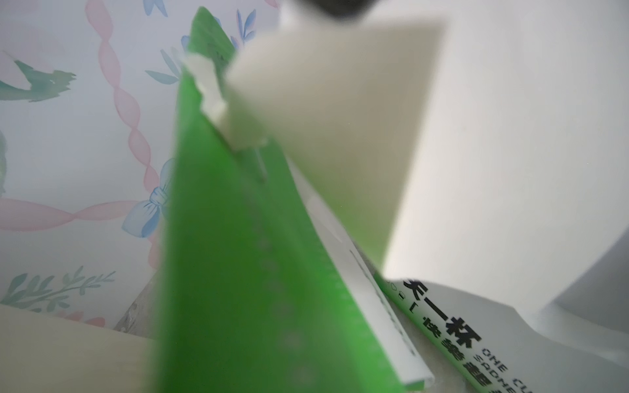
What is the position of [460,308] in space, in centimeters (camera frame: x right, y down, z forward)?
(11.2, 7.5, 16.2)

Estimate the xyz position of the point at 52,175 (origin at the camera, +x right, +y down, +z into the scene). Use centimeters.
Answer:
(-33.0, -3.1, 28.2)

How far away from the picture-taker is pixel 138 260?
38.3 cm

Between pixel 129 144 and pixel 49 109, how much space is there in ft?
0.28

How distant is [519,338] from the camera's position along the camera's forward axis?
0.440 ft

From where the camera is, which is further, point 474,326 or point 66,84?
point 66,84

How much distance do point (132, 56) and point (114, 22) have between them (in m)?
0.04

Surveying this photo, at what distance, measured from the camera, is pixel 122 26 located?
0.994 ft

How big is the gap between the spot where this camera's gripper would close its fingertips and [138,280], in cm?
42.8

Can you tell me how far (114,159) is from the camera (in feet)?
1.08

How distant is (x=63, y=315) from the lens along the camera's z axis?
0.32 meters

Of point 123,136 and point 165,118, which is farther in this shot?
point 165,118

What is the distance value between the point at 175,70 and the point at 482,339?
503 millimetres

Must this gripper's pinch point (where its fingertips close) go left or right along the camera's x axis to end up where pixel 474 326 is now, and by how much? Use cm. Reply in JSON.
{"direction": "right", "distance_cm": 11.9}

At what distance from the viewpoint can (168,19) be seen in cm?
34.4

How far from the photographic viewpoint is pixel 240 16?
1.445 feet

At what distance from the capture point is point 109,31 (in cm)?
29.4

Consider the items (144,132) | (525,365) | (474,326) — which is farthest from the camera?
(144,132)

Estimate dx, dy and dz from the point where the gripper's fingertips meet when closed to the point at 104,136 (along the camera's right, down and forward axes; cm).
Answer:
(-29.3, -13.6, 21.8)

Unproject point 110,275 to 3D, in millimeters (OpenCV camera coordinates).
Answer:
(-321, 113, 354)

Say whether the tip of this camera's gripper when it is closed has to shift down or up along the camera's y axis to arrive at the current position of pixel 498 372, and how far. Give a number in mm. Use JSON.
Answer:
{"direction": "down", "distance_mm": 63}

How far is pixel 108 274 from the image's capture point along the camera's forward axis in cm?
35.2

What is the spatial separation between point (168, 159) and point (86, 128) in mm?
108

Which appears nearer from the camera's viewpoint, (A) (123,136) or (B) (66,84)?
(B) (66,84)

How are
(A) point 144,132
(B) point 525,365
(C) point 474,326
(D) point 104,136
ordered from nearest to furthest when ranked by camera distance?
1. (B) point 525,365
2. (C) point 474,326
3. (D) point 104,136
4. (A) point 144,132

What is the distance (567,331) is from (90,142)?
492mm

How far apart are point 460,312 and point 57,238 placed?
1.555ft
